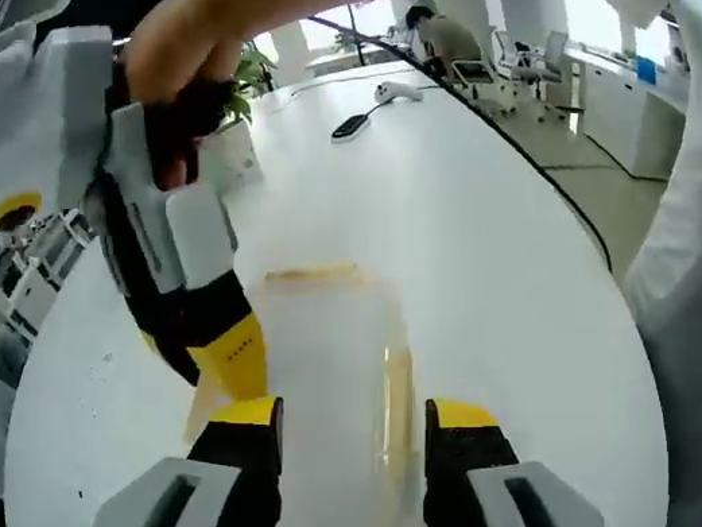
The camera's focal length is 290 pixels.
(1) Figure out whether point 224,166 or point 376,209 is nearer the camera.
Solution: point 376,209
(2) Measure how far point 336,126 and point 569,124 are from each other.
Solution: 2919 mm
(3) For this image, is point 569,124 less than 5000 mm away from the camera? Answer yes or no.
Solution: yes
